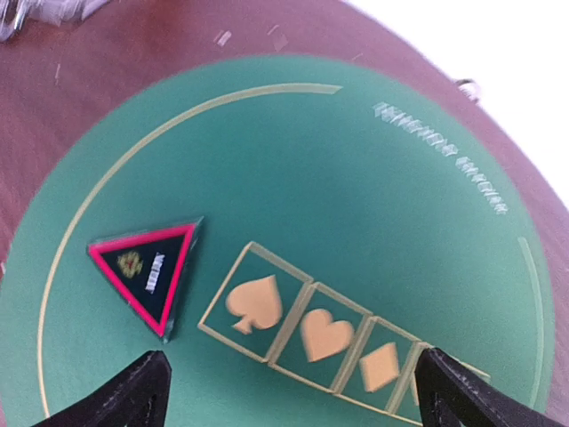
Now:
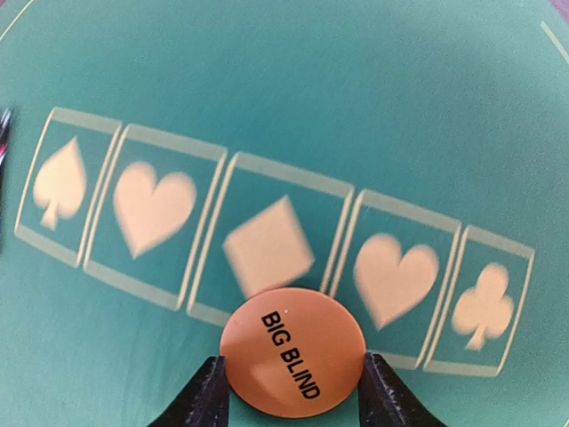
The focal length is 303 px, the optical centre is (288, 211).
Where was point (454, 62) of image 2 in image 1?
[472, 273]
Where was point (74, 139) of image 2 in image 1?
[272, 276]
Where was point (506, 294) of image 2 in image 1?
hidden
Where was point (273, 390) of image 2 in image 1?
out of view
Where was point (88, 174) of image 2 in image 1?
[283, 306]
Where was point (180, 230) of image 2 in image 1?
[340, 353]
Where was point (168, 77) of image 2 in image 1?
[343, 257]
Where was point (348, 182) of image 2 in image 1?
[418, 337]
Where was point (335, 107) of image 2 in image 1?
[419, 297]
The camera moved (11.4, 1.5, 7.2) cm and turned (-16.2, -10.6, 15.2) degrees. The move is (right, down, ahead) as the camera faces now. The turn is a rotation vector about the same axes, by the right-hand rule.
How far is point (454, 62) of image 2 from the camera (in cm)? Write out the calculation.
In image 1: (472, 273)
Lens distortion: too large to triangulate
Depth ~ 10.9 cm
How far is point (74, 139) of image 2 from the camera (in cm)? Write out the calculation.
In image 1: (272, 276)
Lens distortion: too large to triangulate
Depth ~ 10.0 cm
